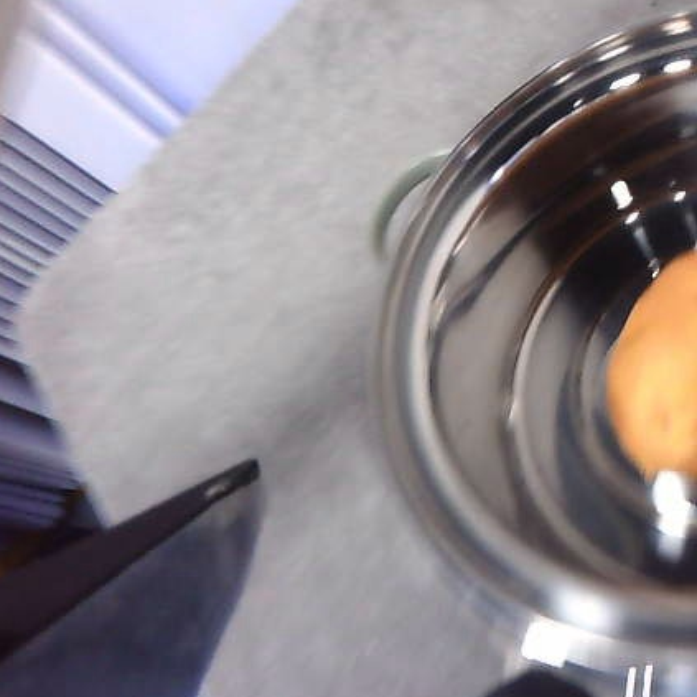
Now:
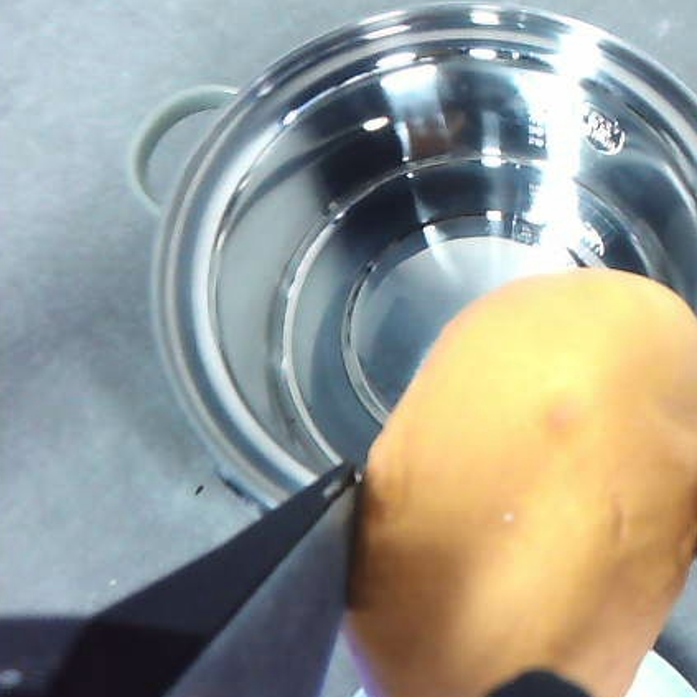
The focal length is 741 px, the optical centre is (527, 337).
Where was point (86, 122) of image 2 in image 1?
[366, 216]
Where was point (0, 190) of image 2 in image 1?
[303, 283]
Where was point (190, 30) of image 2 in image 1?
[448, 120]
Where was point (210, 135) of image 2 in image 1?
[420, 203]
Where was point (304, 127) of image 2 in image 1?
[510, 182]
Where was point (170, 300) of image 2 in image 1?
[382, 365]
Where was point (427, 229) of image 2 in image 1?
[658, 275]
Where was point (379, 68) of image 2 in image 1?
[577, 108]
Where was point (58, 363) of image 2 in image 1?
[339, 432]
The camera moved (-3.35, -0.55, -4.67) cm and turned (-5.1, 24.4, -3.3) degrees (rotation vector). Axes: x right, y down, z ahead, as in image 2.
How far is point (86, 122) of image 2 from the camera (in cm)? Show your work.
Same point in image 1: (366, 216)
Lens distortion: small
Without the rotation = (366, 216) rotated by (5.1, -24.4, 3.3) degrees = (-21, 90)
Disparity in x = -21 - 86 = -107 px
Pixels from centre = -21 - 527 = -548 px
Depth = (focal length * move right - pixels from centre * move ahead) / disparity = (741 * (-3.35) - (-548) * (-4.67)) / (-107) = (-2482.35 - 2559.16) / (-107) = -5041.51 / (-107) = 47.1 cm
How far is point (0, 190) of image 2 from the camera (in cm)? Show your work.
Same point in image 1: (303, 283)
Lens distortion: small
Without the rotation = (303, 283) rotated by (5.1, -24.4, 3.3) degrees = (-122, 163)
Disparity in x = -122 - 0 = -122 px
Pixels from centre = -122 - 527 = -649 px
Depth = (focal length * move right - pixels from centre * move ahead) / disparity = (741 * (-3.35) - (-649) * (-4.67)) / (-122) = (-2482.35 - 3030.83) / (-122) = -5513.18 / (-122) = 45.2 cm
